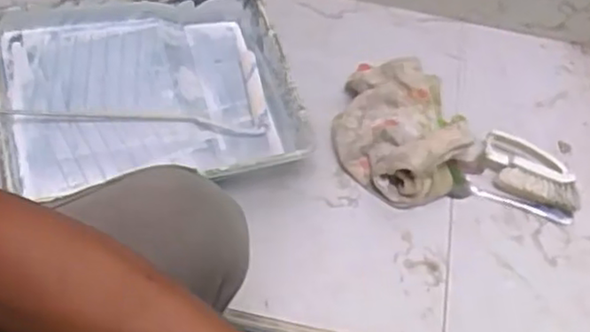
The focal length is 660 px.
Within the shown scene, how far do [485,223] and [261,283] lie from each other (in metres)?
0.277

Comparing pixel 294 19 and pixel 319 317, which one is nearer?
pixel 319 317

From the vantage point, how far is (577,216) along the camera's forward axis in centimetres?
83.0

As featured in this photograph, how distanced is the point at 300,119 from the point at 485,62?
1.014 feet

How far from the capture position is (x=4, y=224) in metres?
0.346

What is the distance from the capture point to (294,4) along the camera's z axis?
3.161 ft

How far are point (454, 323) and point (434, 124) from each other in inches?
8.92

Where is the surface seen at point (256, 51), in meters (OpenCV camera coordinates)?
(-0.051, -0.145, 0.865)

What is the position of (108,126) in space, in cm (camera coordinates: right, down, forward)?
(-21.9, -4.7, 76.5)

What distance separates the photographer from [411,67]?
80.3 cm

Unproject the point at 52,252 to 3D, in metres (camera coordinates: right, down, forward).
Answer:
(-0.131, 0.046, 0.344)

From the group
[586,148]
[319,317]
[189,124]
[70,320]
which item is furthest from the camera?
[586,148]

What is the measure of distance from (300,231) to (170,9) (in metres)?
0.340

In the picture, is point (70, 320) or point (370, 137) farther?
point (370, 137)

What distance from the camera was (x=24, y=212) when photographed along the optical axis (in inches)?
14.10

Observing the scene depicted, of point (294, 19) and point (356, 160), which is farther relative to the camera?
point (294, 19)

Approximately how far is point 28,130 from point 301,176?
1.068 feet

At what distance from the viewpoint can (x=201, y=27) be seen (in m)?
0.900

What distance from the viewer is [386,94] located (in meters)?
0.786

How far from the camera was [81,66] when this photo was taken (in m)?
0.814

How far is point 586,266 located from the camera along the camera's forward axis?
799 millimetres

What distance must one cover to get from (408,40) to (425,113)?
191 millimetres

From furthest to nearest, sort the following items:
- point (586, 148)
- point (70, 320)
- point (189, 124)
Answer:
1. point (586, 148)
2. point (189, 124)
3. point (70, 320)
